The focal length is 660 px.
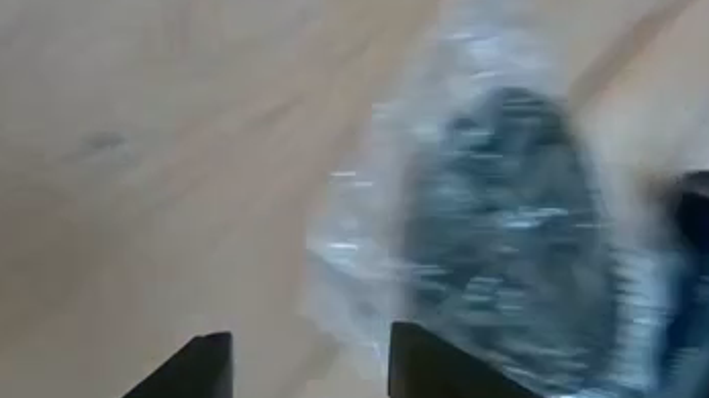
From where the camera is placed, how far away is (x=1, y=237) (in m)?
0.092

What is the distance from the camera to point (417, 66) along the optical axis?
0.151 m

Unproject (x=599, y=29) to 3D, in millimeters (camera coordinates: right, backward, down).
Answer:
(68, -202, -48)

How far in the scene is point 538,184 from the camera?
0.622 feet

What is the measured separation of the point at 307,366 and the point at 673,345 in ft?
0.491

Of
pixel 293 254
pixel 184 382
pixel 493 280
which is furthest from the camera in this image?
pixel 493 280

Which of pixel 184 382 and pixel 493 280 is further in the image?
pixel 493 280

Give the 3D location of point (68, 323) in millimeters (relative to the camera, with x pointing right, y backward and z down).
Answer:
(-46, -100, 20)

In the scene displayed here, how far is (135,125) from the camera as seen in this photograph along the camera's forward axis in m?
0.105

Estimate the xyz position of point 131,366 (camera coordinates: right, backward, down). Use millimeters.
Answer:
(-39, -109, 29)

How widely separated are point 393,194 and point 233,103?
0.153 ft

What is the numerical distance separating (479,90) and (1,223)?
115mm

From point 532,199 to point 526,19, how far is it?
0.047 m

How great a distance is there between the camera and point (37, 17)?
0.092 m

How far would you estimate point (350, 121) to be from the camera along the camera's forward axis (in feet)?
0.456

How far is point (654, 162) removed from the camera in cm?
23.6

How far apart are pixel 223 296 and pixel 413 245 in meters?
0.053

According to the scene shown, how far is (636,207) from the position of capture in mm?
227

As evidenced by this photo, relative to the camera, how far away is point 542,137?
189 millimetres

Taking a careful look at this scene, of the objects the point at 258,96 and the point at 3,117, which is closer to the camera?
the point at 3,117

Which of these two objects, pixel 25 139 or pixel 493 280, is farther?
pixel 493 280

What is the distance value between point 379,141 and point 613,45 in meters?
0.099

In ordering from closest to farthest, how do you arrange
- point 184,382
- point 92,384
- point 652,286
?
point 184,382, point 92,384, point 652,286
